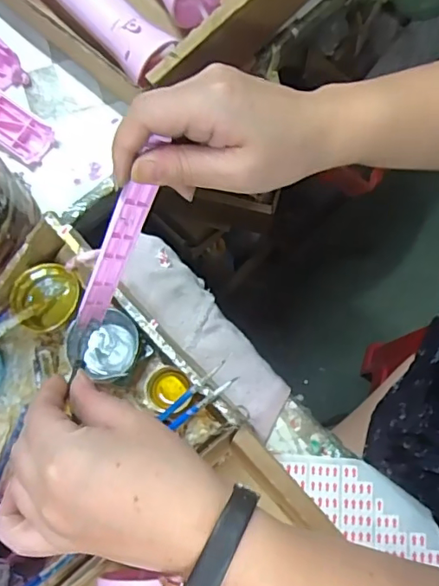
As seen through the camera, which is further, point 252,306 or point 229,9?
point 252,306

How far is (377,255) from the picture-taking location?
1.126 m

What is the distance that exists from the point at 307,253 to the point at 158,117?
0.885 metres

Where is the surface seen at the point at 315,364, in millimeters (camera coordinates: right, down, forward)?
(199, 150, 1074)

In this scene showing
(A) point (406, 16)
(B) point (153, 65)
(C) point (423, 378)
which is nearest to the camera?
(B) point (153, 65)

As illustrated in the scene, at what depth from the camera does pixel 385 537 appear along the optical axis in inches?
12.99

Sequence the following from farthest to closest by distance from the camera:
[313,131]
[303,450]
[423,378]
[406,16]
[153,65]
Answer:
[406,16], [423,378], [153,65], [303,450], [313,131]

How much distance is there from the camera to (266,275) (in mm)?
1117

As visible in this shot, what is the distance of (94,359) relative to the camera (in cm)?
37.1

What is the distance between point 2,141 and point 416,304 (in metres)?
0.904

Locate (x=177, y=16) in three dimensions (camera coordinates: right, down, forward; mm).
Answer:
(-34, -229, 460)

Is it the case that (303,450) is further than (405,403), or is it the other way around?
(405,403)

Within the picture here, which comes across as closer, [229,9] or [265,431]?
[265,431]

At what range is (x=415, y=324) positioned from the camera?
1096mm

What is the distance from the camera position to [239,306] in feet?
3.570

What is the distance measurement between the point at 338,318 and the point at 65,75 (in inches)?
31.01

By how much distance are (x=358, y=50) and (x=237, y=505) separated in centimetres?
88.3

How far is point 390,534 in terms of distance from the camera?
330 millimetres

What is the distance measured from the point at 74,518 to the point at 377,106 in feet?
0.884

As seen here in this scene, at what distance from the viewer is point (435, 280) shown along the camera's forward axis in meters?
1.102

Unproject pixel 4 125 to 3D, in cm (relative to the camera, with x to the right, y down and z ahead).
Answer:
(-16.8, -13.0, 43.2)

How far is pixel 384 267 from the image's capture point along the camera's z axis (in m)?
1.124

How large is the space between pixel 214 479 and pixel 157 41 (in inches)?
12.73
